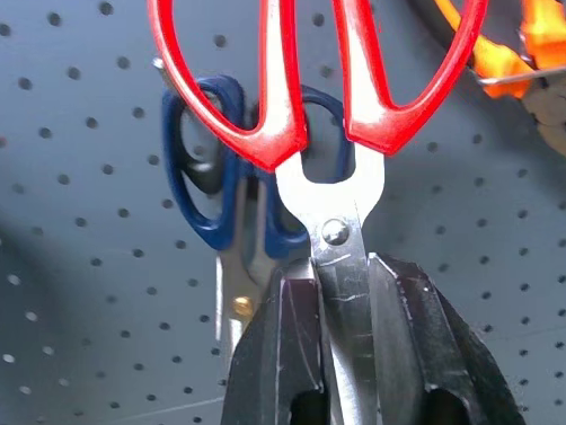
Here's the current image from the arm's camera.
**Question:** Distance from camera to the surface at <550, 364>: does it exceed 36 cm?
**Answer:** Nope.

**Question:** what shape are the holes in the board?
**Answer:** round

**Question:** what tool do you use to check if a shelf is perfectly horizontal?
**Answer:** a spirit level

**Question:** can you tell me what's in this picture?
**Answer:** a dark gripper is holding red-handled scissors in front of a grey pegboard, with a blue-handled pair behind them and some orange items at the top right.

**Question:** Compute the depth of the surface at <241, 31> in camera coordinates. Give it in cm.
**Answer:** 21.1

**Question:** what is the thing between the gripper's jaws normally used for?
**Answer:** cutting things like paper

